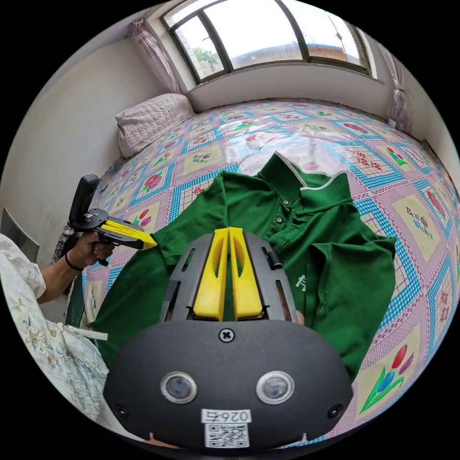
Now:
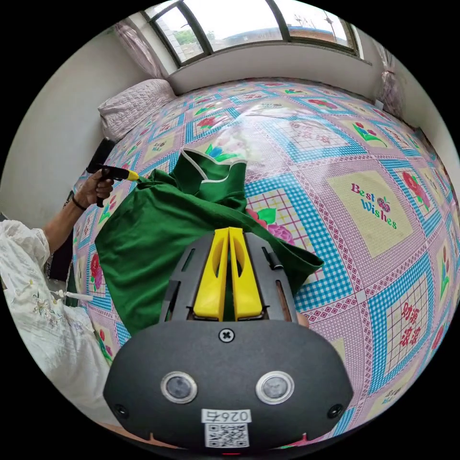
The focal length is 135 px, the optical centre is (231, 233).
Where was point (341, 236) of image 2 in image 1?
[411, 250]
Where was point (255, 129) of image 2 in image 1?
[319, 151]
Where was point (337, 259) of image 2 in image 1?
[412, 268]
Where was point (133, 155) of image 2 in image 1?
[164, 166]
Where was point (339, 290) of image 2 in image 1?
[416, 289]
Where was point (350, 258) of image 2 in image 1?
[417, 266]
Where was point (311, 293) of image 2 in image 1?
[404, 296]
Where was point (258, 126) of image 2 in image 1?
[320, 148]
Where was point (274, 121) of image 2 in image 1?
[331, 145]
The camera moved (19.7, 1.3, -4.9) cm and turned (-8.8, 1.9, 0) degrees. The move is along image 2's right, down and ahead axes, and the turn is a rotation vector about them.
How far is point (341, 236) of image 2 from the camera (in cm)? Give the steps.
In image 1: (411, 250)
Lens distortion: too large to triangulate
Depth ~ 17.8 cm
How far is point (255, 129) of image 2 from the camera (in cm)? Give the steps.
In image 1: (319, 151)
Lens distortion: too large to triangulate
Depth ~ 34.5 cm
